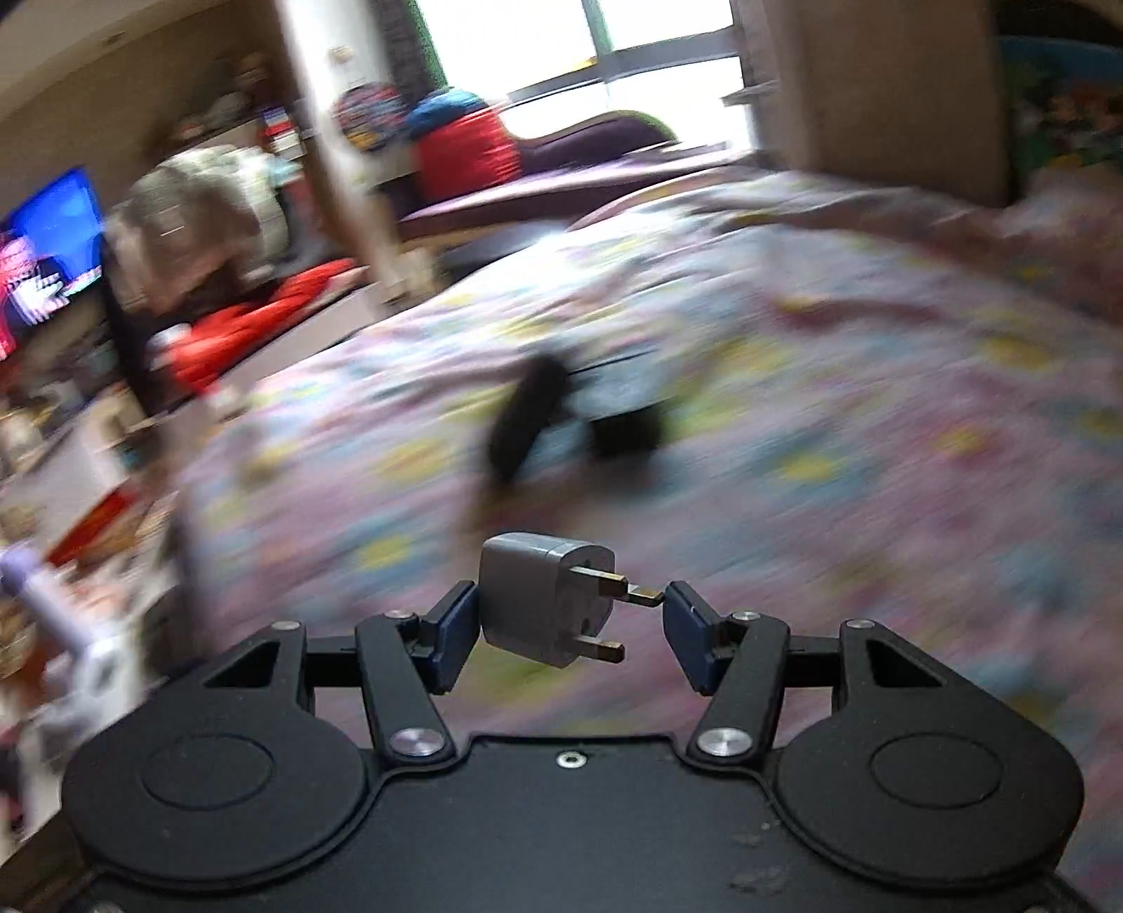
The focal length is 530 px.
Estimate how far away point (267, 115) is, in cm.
178.4
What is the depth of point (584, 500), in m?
0.269
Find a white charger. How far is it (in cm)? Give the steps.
Position in the image: (547, 590)
Edges: (558, 667), (577, 540)
Size in the image = sqrt((577 - 558)**2 + (667 - 540)**2) = 128 px
Real size ~ 3.3 cm
Distance from the camera = focal length * real size / size in the image = 530 * 3.3 / 128 = 13.7 cm
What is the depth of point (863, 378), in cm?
27.2
